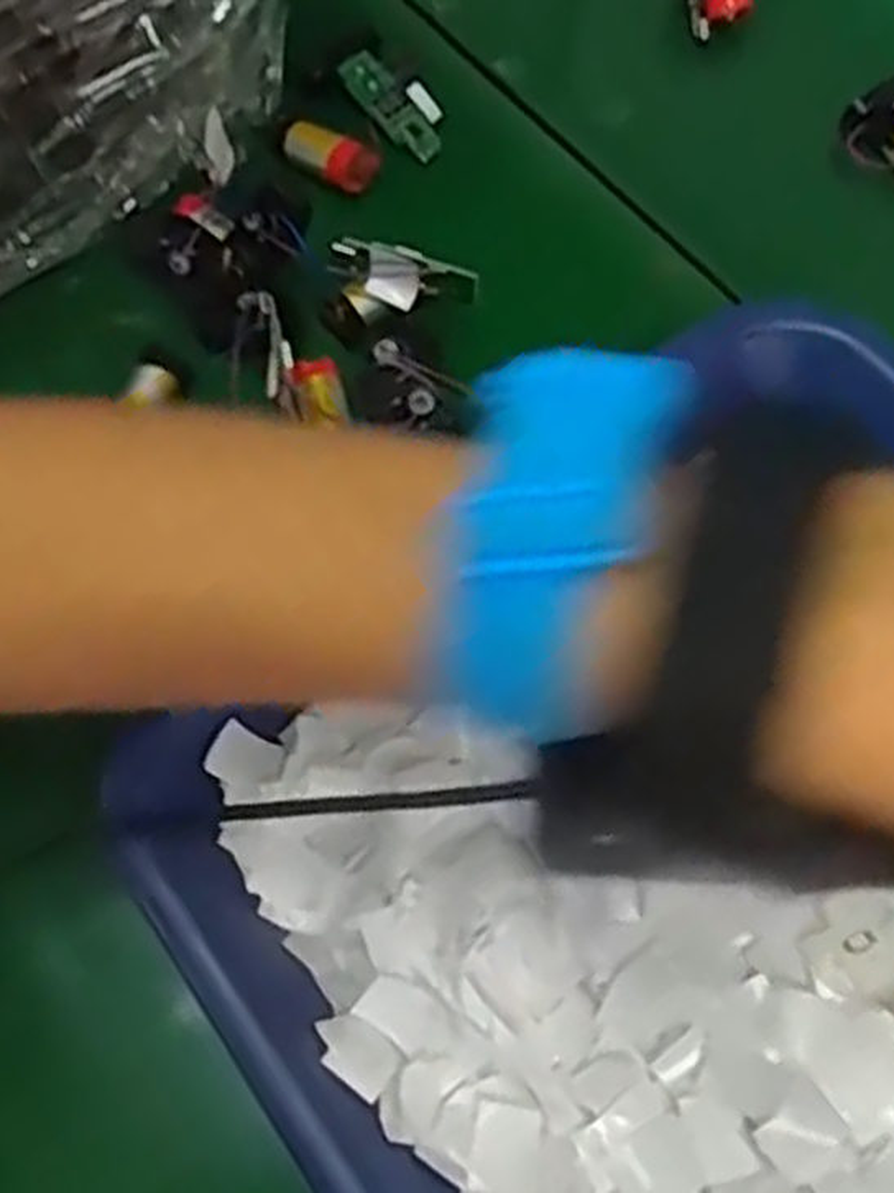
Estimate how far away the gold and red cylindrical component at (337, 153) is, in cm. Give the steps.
Edge pixels: (284, 131), (376, 177)
Real size ≈ 3.4 cm
Apparent size = √((376 − 284)² + (177 − 131)²) = 103 px
Focal length ≈ 1210 px
Distance from the camera = focal length × real size / apparent size = 1210 × 3.4 / 103 = 39.9 cm
